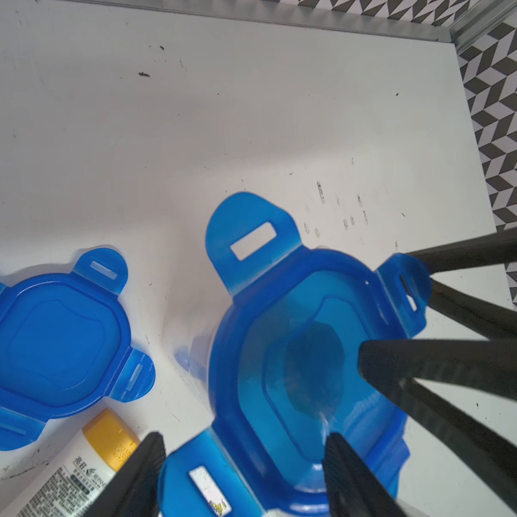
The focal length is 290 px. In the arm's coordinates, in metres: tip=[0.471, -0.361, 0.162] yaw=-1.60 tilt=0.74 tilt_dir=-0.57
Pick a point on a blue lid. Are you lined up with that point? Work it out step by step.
Blue lid: at (307, 372)
Where the gripper would land if it went straight down: (232, 441)
Offset right in the image ≈ 0.028 m
Offset up in the image ≈ 0.020 m
Image right, in the arm's axes = (cos(yaw), sin(yaw)) = (cos(-1.60), sin(-1.60)) = (-0.029, -1.000)
Image up, in the arm's axes = (-sin(yaw), cos(yaw)) = (1.000, -0.029)
Move = offset right · image right + offset up · image up = 0.028 · (-0.029, -1.000) + 0.020 · (1.000, -0.029) = (0.019, -0.029) m
New position = tip + move = (0.471, -0.361) + (0.019, -0.029) = (0.490, -0.390) m
Distance to move = √(0.019² + (-0.029)²) = 0.035 m
Lined up (within 0.02 m)? 0.035 ≥ 0.02, so no
